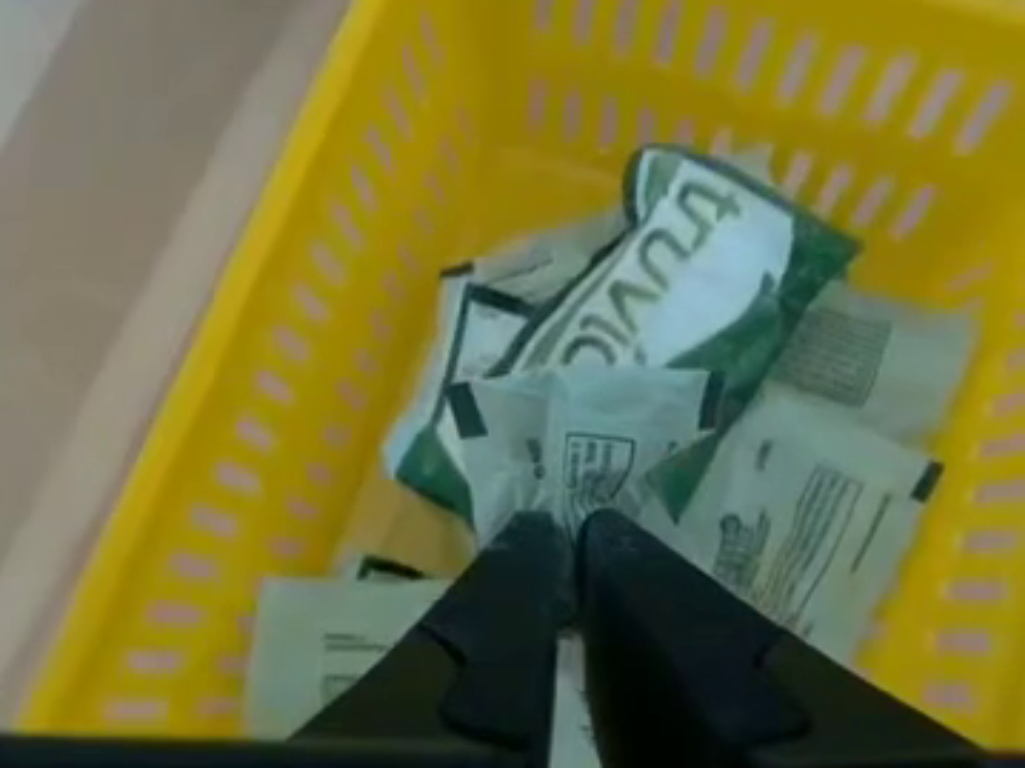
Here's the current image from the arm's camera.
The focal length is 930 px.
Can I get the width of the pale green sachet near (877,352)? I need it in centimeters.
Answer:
I'd say 2.6 cm.
